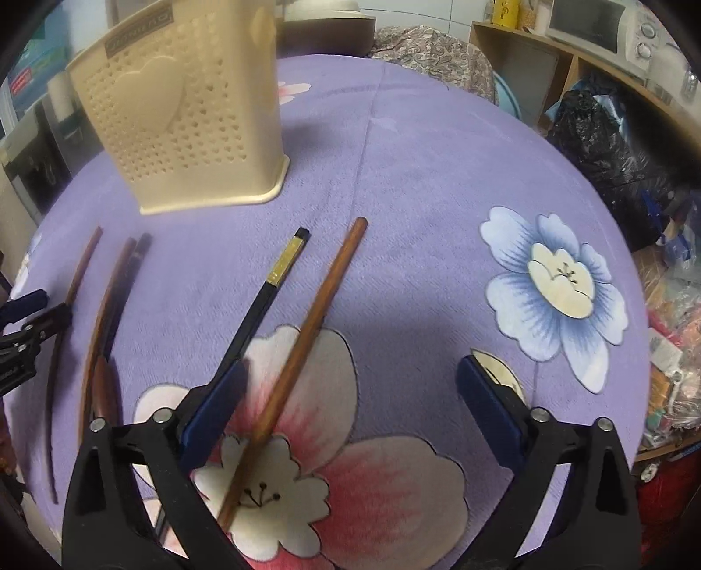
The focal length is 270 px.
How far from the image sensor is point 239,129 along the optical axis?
0.126 m

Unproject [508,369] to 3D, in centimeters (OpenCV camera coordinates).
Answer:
(7.8, 4.3, 11.3)

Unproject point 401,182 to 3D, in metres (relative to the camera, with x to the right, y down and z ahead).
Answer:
(0.036, -0.074, 0.186)

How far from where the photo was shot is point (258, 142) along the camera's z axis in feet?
0.456

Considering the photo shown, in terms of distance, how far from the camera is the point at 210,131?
0.126 meters

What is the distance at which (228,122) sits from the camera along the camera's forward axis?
121 mm

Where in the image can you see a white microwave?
(591, 22)

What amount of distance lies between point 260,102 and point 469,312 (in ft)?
0.534

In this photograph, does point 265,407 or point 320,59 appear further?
point 320,59

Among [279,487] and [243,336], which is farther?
[243,336]

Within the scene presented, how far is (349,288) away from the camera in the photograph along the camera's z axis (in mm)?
138

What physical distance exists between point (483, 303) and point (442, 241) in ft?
0.149

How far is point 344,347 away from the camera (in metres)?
0.121

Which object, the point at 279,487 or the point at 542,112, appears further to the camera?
the point at 542,112

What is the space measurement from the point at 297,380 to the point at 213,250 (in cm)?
9.7

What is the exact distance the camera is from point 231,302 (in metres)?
0.132

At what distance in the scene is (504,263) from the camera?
0.487 feet

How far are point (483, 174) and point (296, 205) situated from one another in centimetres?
15.9
